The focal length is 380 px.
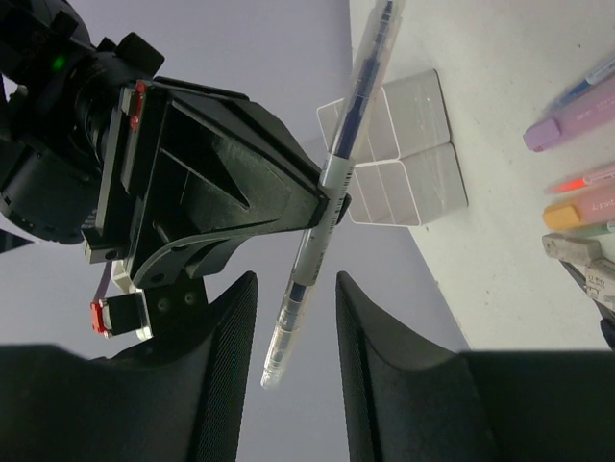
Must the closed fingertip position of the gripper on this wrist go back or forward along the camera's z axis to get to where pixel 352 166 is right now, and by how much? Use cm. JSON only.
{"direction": "back", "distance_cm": 3.2}

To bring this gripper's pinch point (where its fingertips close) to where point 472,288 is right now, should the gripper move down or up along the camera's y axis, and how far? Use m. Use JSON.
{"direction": "down", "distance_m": 0.061}

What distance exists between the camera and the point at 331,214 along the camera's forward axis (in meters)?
0.12

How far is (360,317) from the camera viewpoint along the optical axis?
0.10 metres

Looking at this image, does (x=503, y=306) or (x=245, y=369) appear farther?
(x=503, y=306)

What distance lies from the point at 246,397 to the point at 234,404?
70.5 cm

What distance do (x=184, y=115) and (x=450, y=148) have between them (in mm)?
402

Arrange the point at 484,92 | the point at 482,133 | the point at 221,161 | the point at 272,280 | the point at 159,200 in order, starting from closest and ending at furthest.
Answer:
the point at 221,161 → the point at 159,200 → the point at 484,92 → the point at 482,133 → the point at 272,280

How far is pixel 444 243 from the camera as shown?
0.64 meters

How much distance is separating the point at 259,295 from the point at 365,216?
0.35 meters

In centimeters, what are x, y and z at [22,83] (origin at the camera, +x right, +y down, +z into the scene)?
(-16.2, -8.4, 20.6)

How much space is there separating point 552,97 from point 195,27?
609 millimetres

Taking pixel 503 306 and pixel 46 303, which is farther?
pixel 46 303

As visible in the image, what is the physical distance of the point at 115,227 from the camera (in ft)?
0.60

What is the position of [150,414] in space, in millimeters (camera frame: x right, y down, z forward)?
(-24, 27, 55)

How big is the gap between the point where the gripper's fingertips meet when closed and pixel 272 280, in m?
0.71

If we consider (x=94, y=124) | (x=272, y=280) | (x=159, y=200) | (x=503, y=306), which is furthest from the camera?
(x=272, y=280)

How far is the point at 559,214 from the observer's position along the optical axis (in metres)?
0.30

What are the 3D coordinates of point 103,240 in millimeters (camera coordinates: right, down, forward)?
(-102, 3, 181)

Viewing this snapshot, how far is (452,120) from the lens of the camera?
1.497 feet

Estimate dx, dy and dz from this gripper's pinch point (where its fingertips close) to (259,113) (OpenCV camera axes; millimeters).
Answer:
(-14, -75, 9)

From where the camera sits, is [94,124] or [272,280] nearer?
[94,124]

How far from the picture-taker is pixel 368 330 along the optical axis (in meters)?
0.09

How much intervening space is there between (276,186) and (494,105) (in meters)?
0.32

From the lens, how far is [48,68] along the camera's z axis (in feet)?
0.70

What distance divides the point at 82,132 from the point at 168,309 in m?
0.12

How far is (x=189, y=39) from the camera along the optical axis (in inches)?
26.87
